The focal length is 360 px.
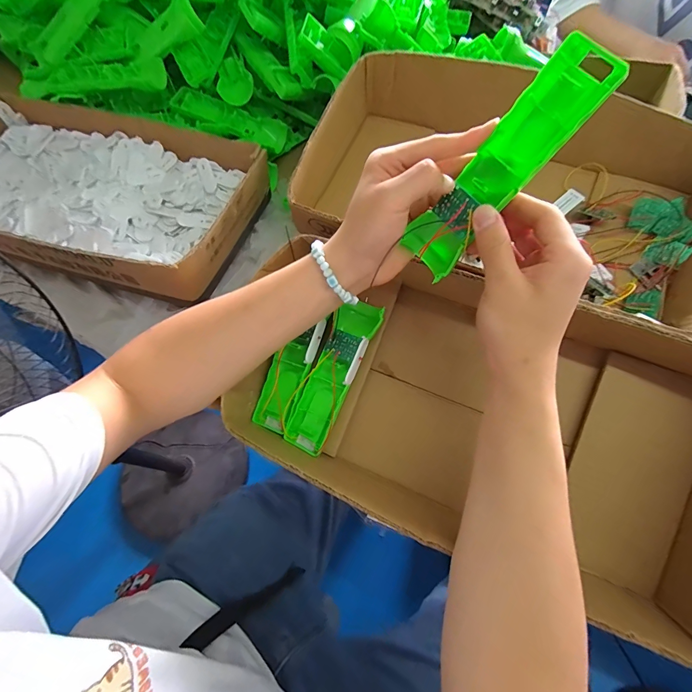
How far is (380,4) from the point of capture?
0.452 meters

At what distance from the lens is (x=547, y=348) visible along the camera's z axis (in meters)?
0.238

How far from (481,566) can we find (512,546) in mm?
27

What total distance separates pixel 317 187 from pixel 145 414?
0.328 metres

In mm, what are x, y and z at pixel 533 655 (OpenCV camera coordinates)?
(105, 173, 200)

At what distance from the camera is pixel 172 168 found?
48.4cm

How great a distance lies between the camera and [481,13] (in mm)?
544

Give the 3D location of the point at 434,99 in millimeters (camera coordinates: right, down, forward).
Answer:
(111, -309, 449)

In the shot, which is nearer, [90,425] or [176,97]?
[90,425]

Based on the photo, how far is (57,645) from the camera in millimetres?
191

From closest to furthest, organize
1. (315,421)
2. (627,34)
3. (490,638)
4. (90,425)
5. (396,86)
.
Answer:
(490,638) → (90,425) → (315,421) → (396,86) → (627,34)

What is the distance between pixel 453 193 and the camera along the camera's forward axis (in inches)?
10.27

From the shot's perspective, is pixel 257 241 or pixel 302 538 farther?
pixel 302 538

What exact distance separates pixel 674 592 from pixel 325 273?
0.384 m

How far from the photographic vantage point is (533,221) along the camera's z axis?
0.243 meters

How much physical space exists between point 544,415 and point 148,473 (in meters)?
1.101

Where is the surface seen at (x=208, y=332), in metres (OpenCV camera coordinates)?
(-0.111, -0.011, 0.288)

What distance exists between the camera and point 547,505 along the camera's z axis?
22.2 cm

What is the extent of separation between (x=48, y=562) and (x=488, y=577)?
4.093ft

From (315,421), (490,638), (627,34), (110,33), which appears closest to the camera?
(490,638)

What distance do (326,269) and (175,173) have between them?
34.2 cm

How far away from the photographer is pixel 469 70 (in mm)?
412

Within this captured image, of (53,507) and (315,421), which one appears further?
(315,421)
